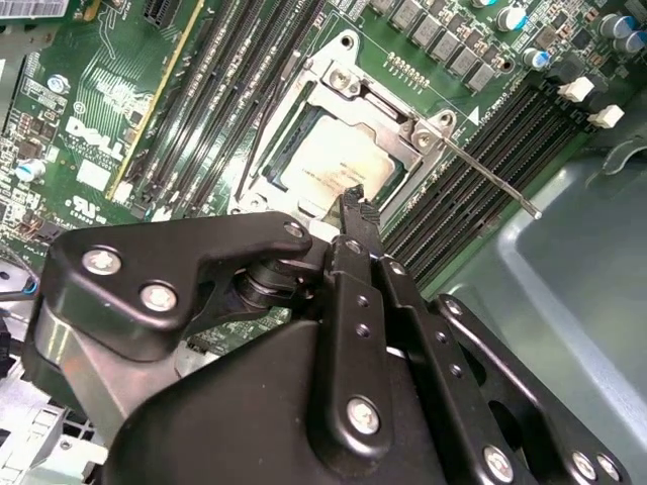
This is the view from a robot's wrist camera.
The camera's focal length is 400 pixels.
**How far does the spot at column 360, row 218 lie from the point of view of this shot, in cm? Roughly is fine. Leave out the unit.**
15

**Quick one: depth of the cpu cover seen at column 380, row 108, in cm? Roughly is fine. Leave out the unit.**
17

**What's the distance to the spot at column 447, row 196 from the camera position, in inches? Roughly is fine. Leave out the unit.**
8

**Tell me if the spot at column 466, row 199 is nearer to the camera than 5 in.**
No.

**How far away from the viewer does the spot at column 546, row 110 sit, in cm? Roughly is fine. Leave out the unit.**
18

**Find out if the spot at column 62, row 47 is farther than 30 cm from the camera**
No.

